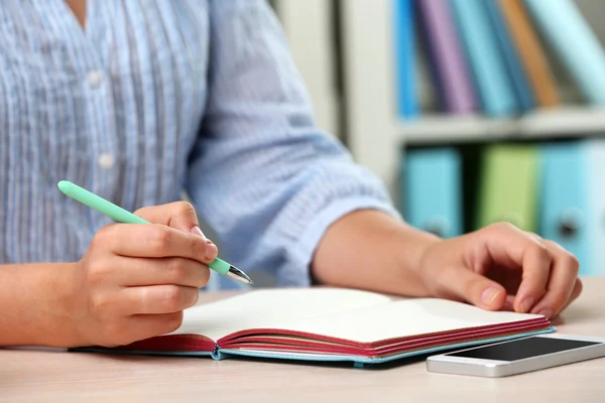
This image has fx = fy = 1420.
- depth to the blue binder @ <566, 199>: 1.9 metres
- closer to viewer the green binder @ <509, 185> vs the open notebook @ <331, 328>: the open notebook
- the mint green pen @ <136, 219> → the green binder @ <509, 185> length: 1.1 metres
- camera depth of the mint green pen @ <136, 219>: 0.9 metres
